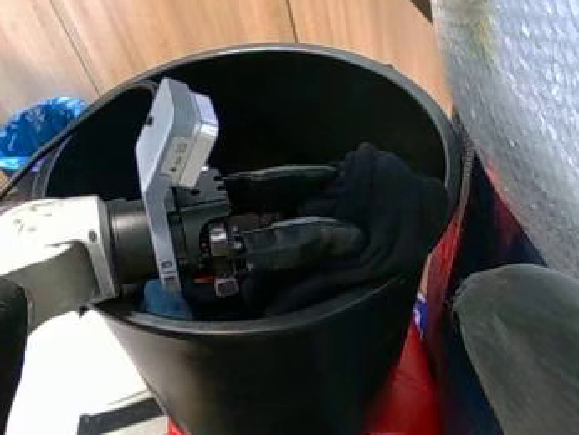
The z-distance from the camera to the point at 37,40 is 1368 millimetres.
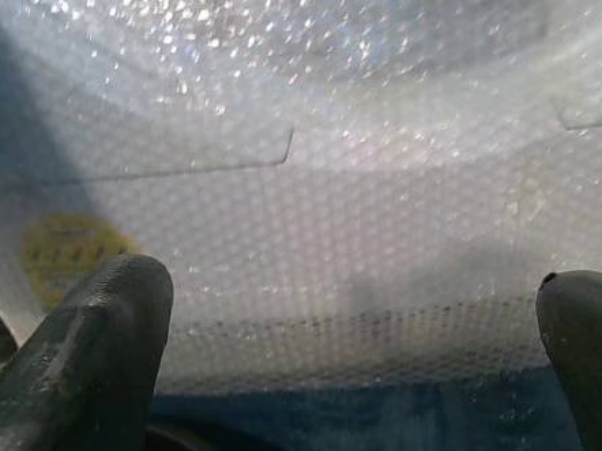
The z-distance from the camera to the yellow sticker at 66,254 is 317 millimetres.
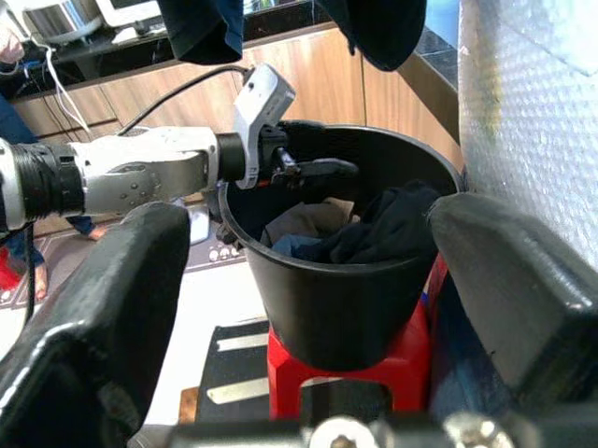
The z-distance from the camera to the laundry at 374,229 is 399 millimetres.
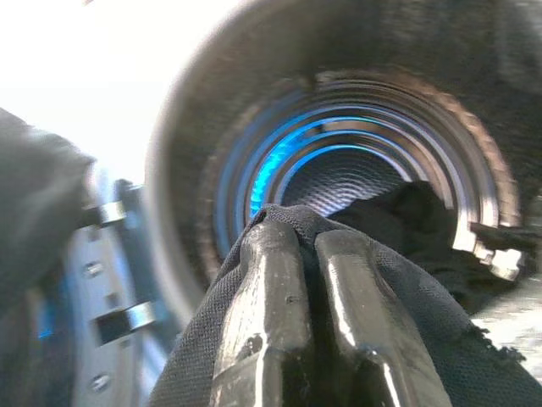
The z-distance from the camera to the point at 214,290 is 88 millimetres.
